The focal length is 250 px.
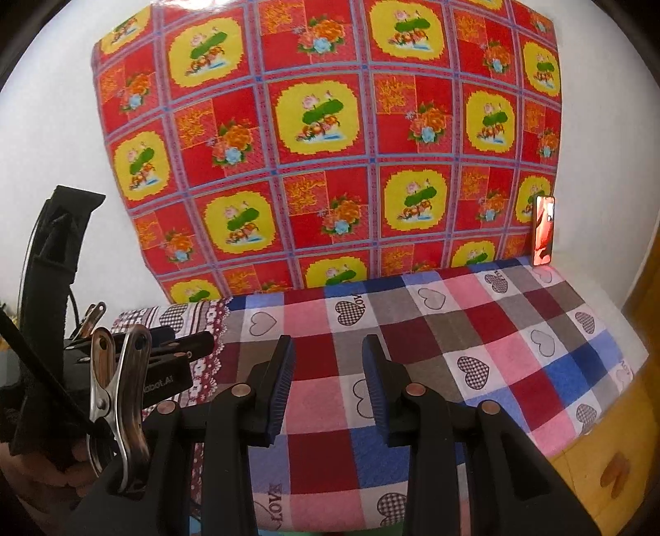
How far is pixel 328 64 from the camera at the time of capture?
0.26 meters

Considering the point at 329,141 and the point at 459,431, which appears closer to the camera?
the point at 459,431

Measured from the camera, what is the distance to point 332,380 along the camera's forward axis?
323 millimetres

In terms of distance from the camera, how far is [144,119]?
0.851 ft

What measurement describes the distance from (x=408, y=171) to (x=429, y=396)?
371 mm

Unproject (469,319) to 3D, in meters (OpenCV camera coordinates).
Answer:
(0.227, 0.070, 0.370)

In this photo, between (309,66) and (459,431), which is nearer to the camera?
(459,431)

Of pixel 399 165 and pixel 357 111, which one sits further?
pixel 399 165

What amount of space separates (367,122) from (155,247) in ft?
1.38

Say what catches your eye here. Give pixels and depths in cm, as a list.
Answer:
- phone [544,230]: 41.6 cm

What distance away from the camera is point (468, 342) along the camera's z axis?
13.19 inches

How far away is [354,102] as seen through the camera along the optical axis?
0.30 metres

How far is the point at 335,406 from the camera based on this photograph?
292mm

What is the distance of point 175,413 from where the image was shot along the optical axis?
6.4 cm

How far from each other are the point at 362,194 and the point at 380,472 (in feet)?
1.26

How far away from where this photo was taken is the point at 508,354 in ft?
0.99

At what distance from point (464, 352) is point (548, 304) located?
0.23 m

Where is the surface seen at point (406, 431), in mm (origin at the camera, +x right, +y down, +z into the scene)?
(23, 48, 66)
